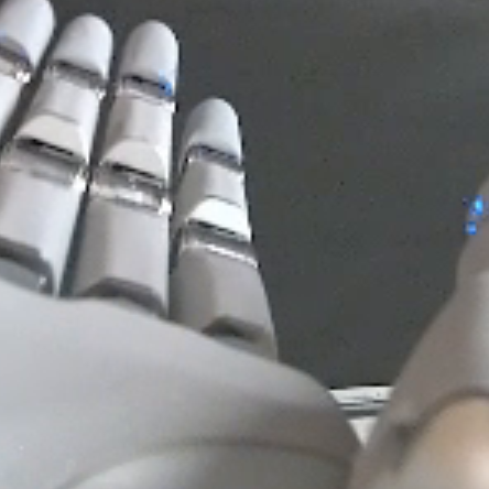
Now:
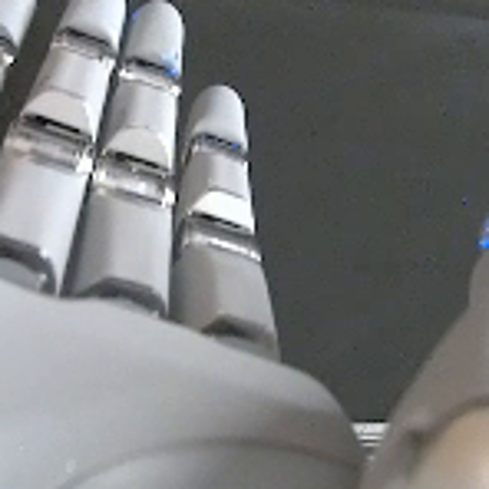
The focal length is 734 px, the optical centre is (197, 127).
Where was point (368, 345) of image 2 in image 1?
[329, 312]
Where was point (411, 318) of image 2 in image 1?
[369, 285]
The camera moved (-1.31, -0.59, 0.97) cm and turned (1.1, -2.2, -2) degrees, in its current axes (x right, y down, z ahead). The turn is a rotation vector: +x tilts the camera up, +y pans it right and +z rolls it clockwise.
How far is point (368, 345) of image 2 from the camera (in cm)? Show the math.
Match in image 1: (329, 312)
Lens distortion: small, but non-square pixels can throw off triangulation
Depth: about 71.4 cm
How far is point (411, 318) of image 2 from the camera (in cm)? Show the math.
Match in image 1: (369, 285)
Lens distortion: small, but non-square pixels can throw off triangulation
Depth: about 71.6 cm
